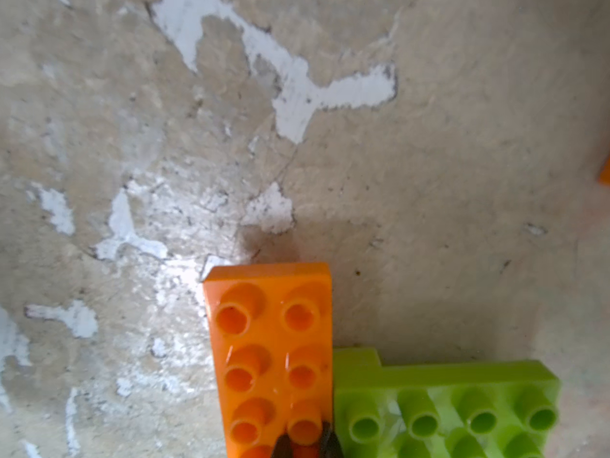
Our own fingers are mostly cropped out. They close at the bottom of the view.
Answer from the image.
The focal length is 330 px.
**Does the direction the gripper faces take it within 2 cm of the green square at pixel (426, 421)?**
No.

